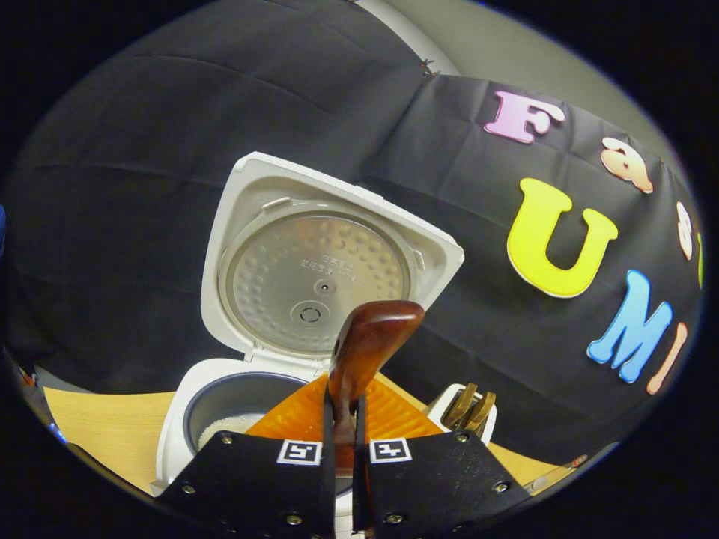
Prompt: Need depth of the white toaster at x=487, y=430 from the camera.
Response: 10.0 inches.

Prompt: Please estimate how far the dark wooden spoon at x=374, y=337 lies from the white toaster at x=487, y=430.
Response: 14.5 inches.

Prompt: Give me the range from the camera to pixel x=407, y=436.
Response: 2.9 inches.

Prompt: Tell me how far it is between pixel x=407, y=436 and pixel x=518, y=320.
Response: 25.1 inches.

